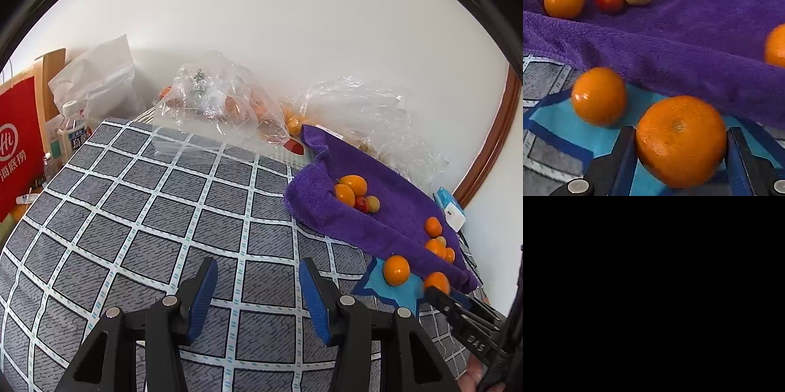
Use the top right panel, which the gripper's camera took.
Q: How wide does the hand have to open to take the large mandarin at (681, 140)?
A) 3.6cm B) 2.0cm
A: A) 3.6cm
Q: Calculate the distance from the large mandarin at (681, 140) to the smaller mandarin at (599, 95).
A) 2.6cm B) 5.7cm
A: B) 5.7cm
